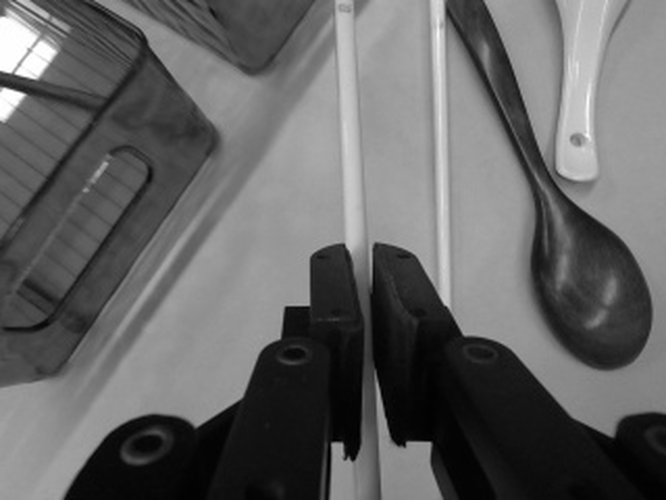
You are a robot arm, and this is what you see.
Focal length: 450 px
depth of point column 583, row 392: 18.6 cm
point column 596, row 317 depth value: 17.7 cm
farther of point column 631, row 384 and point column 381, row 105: Point column 381, row 105
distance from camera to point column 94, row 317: 21.3 cm
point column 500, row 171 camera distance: 20.4 cm
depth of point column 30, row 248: 15.4 cm
